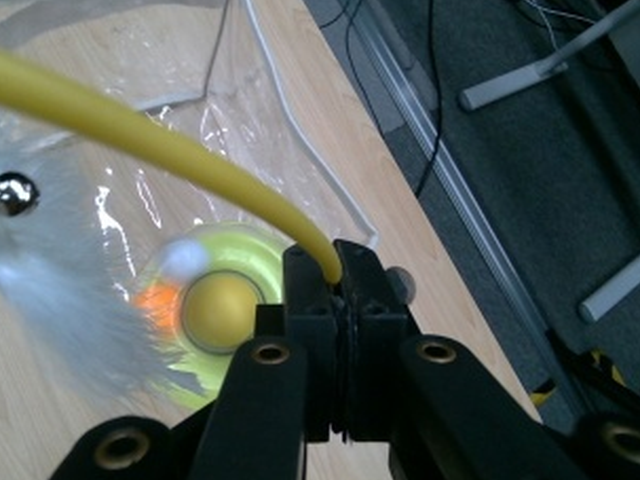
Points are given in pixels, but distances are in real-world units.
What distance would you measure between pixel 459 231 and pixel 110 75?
46.64 inches

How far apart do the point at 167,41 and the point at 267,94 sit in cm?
12.1

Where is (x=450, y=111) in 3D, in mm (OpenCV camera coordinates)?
(416, -413, 1504)

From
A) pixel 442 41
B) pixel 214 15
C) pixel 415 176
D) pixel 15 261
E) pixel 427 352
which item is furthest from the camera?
pixel 442 41

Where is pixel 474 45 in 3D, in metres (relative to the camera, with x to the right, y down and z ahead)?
(0.520, -0.660, 1.597)

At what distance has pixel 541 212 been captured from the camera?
1.55 m

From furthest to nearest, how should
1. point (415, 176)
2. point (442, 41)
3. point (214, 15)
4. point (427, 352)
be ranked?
point (442, 41), point (415, 176), point (214, 15), point (427, 352)

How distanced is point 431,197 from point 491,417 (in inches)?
55.84

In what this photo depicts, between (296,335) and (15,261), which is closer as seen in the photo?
(296,335)

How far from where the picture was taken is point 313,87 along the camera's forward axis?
548mm

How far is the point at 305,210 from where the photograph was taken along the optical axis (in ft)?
1.68

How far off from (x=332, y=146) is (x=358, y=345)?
477mm

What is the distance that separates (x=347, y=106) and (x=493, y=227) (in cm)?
104.6

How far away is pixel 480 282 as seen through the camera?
56.50 inches

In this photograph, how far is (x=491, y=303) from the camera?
1433 millimetres

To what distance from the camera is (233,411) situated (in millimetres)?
60

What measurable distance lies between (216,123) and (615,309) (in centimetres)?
157.8

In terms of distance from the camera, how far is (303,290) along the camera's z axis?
0.09 m

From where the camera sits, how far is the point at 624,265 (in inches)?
64.15

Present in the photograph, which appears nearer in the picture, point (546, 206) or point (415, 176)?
point (415, 176)

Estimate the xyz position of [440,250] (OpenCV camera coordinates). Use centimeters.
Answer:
(14.5, 1.3, 56.8)

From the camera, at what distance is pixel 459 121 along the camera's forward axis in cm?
150.7

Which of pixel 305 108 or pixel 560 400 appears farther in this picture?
pixel 560 400
